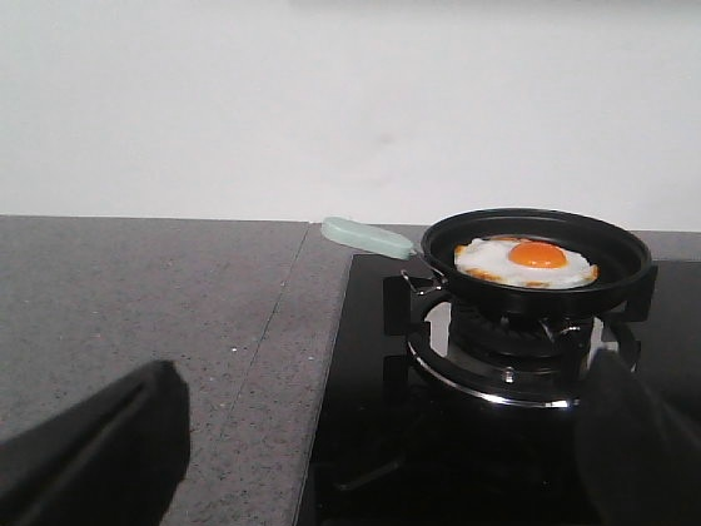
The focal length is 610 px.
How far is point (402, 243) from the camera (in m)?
0.421
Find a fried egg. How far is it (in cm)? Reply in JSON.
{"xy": [513, 262], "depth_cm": 46.6}
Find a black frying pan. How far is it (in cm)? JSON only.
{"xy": [621, 256], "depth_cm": 47.3}
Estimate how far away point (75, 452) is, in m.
0.074
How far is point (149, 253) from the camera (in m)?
0.648
